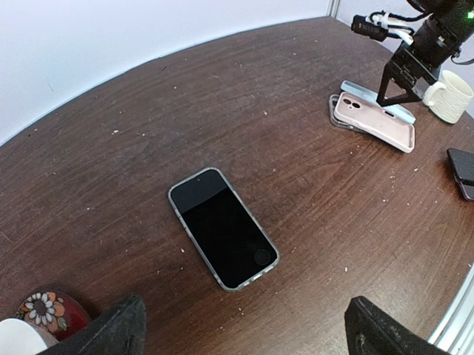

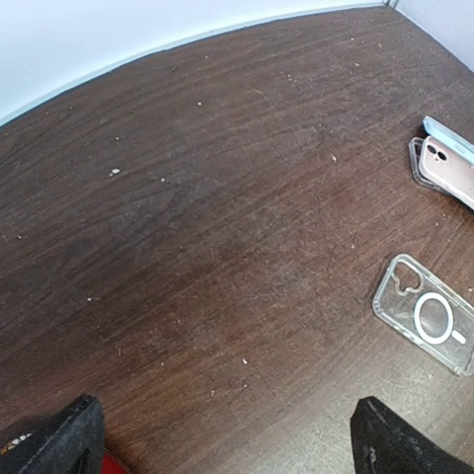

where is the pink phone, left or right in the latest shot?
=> right
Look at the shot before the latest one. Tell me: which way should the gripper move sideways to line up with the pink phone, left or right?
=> right
